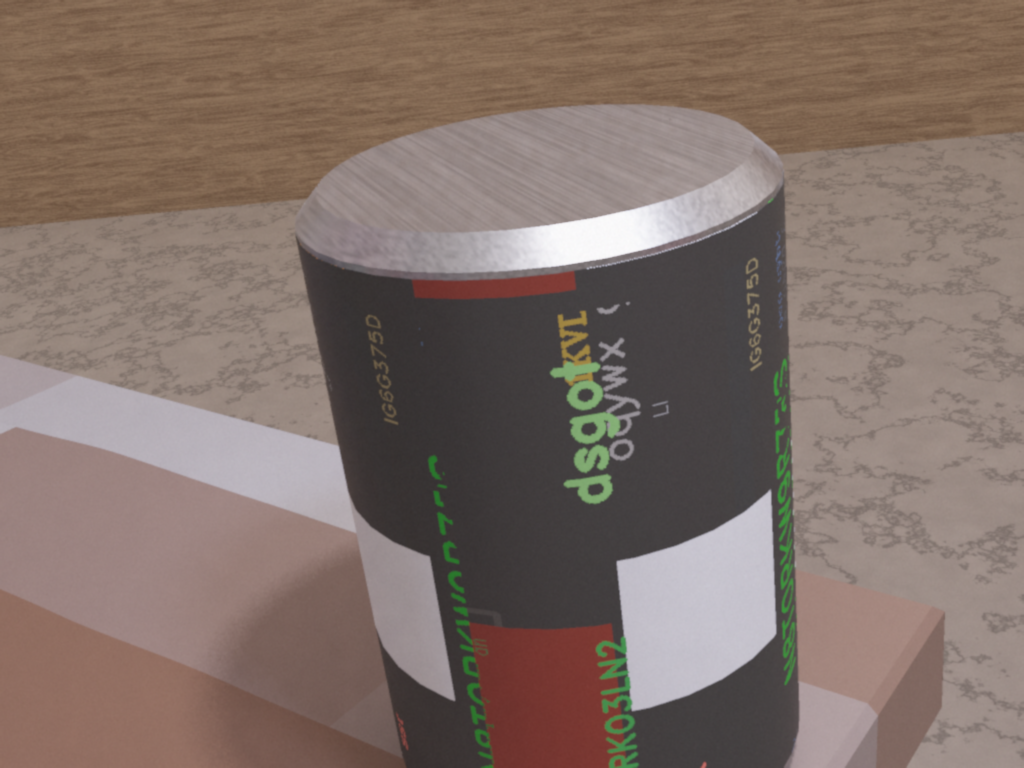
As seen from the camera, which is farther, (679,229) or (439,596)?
(439,596)

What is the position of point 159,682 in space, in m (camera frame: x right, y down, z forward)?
(-0.075, 0.063, 0.263)

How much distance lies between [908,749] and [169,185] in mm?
3607

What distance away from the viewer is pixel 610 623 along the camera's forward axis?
7.05 inches

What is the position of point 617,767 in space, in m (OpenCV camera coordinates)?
(0.016, 0.059, 0.190)

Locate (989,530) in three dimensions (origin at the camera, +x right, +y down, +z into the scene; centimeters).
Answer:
(65.0, 19.9, 168.6)

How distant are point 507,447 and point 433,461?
0.47 inches

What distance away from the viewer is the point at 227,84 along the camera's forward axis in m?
3.482

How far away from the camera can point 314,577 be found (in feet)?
0.960

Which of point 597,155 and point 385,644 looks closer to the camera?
point 597,155

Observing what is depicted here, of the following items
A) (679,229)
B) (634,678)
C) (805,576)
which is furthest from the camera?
(805,576)

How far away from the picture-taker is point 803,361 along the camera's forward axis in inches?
87.81

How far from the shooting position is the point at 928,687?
0.255 m

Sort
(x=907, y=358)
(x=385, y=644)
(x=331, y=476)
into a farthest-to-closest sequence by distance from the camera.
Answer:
(x=907, y=358)
(x=331, y=476)
(x=385, y=644)

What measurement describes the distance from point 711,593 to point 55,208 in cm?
381.5

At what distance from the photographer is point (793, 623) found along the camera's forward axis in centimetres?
20.8

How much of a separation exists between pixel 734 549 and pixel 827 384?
6.627 feet

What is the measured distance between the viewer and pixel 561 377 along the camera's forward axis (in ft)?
0.532

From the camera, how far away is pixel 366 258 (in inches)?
6.48

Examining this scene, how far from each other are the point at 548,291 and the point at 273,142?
352.2 centimetres

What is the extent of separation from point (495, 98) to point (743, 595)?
10.986 feet

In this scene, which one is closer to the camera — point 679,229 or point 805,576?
point 679,229

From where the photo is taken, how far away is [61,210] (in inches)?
145.39
